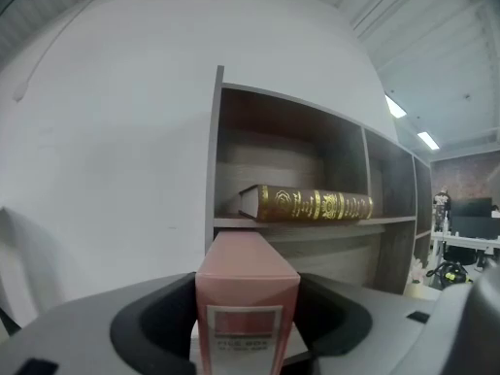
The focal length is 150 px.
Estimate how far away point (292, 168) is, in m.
0.356
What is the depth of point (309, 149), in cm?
36.5
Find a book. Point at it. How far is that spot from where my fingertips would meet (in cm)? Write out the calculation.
Where the fingertips would meet: at (252, 271), depth ≈ 11.0 cm
Book: at (315, 204), depth ≈ 18.8 cm
Ahead = object depth − fingertip depth = 18.8 − 11.0 = 7.8 cm
Right of the fingertips ≈ 9.1 cm
Down from the fingertips ≈ -5.3 cm
Total distance = √(ahead² + right² + down²) = √(7.8² + 9.1² + (-5.3)²) = 13.1 cm
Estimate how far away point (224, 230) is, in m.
0.200
